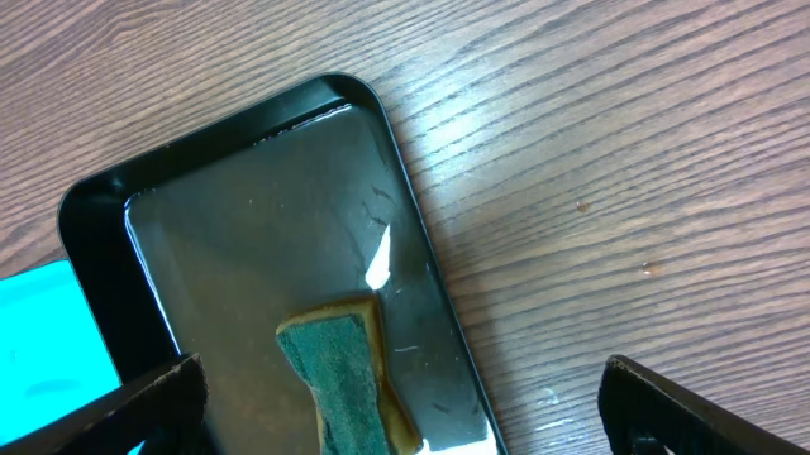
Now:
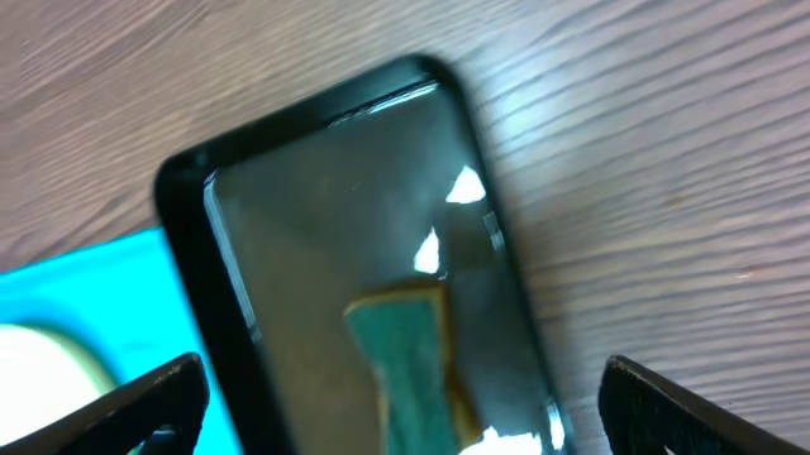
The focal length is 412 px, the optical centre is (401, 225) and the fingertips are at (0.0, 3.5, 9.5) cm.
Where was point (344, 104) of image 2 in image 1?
[268, 122]
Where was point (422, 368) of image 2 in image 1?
[354, 383]
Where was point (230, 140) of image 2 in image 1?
[149, 162]
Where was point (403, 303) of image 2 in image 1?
[333, 320]
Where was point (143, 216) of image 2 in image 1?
[54, 246]
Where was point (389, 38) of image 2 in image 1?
[310, 57]
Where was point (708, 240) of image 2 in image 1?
[613, 242]
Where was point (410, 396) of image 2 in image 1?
[344, 412]
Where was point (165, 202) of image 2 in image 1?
[72, 231]
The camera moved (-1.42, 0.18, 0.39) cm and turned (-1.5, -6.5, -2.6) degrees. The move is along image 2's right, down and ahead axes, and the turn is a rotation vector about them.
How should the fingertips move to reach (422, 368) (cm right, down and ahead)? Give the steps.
In image 1: (354, 383)
Lens distortion: small
Without the rotation = (354, 383) rotated by (1.5, 6.5, 2.6) degrees = (394, 368)
Shift in x = 394 - 422 = -28 px
Pixels from centre = 394 - 401 = -7 px
Depth = (focal length × move right - pixels from centre × move ahead) / shift = (412 × (-1.42) - (-7) × 0.39) / (-28) = (-585.04 - (-2.73)) / (-28) = -582.31 / (-28) = 20.8 cm
Right of the camera = (x - centre x) × depth / focal length = (422 - 401) × 20.8 / 412 = 1.1 cm
Down from the camera = (y - centre y) × depth / focal length = (368 - 225) × 20.8 / 412 = 7.2 cm
Offset = (right, down, depth) - fingertips = (1.1, 7.2, 20.8) - (0.0, 3.5, 9.5) = (1.1, 3.7, 11.3) cm
Between the fingers? no
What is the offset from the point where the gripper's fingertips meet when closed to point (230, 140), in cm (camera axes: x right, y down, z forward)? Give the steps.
In image 1: (149, 162)
Lens distortion: small, but there's too little parallax to triangulate reliably
Estimated depth ≈ 21.8 cm
Right of the camera = (x - centre x) × depth / focal length = (230 - 401) × 21.8 / 412 = -9.0 cm
Down from the camera = (y - centre y) × depth / focal length = (140 - 225) × 21.8 / 412 = -4.5 cm
Offset = (right, down, depth) - fingertips = (-9.0, -4.5, 21.8) - (0.0, 3.5, 9.5) = (-9.0, -8.0, 12.3) cm
Between the fingers? no
